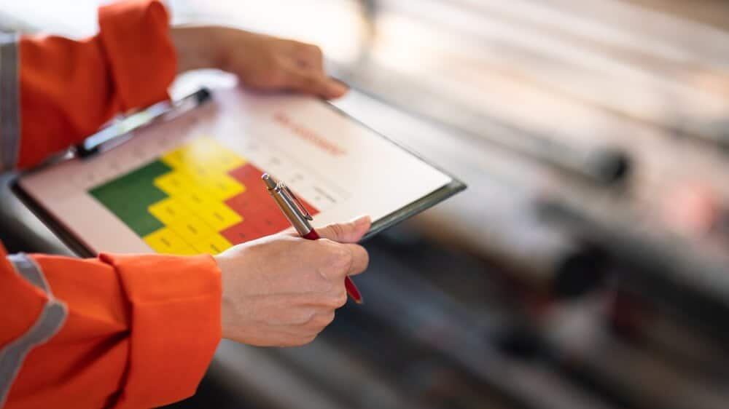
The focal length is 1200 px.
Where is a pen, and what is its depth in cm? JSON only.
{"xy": [300, 221], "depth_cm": 80.8}
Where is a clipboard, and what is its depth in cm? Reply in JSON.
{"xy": [168, 117], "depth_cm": 101.3}
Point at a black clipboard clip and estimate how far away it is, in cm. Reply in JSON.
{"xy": [138, 122], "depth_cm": 100.7}
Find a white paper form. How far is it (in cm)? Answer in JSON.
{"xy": [226, 172], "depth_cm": 93.3}
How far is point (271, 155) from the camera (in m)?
0.948
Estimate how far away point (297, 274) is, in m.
0.808
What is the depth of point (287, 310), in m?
0.816
